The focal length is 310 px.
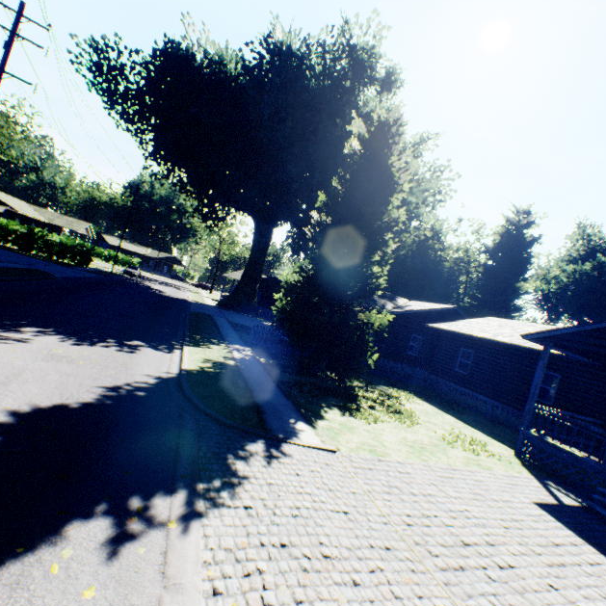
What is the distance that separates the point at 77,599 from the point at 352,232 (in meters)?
13.5

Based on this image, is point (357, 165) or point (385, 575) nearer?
point (385, 575)

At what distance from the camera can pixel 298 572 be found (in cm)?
357

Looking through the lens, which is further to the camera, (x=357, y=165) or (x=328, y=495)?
(x=357, y=165)

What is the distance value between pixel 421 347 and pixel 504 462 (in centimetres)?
1471

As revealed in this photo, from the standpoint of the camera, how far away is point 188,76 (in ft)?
93.4

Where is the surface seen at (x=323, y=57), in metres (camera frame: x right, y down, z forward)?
(2.63, -31.49, 39.48)

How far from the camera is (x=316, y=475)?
585 cm

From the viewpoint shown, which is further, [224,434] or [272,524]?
[224,434]

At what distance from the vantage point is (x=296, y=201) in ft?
123

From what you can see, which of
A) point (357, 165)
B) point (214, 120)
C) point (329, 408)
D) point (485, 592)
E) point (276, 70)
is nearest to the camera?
point (485, 592)

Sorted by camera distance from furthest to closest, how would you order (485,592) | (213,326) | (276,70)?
1. (276,70)
2. (213,326)
3. (485,592)

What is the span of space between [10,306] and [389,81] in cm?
4382

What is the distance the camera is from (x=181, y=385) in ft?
27.6

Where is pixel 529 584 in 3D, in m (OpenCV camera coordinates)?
(3.44, 4.27, 4.68)

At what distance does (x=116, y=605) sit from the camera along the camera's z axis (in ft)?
8.96

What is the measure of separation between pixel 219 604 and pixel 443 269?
50038mm

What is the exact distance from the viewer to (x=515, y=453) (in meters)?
11.6

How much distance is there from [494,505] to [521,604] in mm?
3105

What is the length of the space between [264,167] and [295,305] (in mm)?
23076

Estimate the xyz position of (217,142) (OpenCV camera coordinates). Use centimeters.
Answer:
(-868, -1633, 3131)

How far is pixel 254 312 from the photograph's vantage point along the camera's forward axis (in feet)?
140

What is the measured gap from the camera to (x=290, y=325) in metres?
14.6
